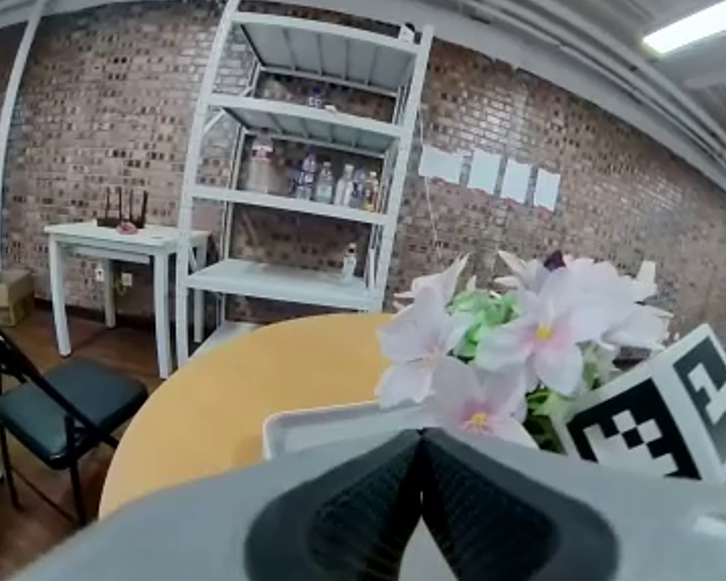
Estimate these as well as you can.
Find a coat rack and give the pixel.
Not in this picture
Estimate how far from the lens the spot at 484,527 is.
About 0.07 m
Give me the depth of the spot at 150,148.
About 1.79 m
